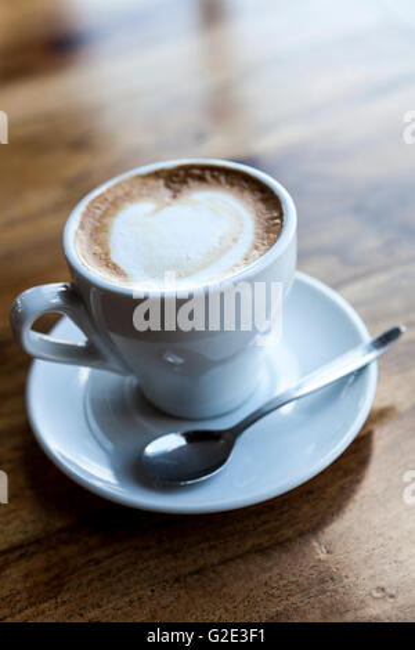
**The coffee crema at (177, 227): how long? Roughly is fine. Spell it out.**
eight centimetres

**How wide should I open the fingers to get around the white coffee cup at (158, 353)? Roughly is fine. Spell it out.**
ten centimetres

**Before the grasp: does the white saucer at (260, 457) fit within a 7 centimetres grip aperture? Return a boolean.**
false

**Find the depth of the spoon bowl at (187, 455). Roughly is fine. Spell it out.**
forty-one centimetres

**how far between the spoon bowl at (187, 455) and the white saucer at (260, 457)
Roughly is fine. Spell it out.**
three centimetres

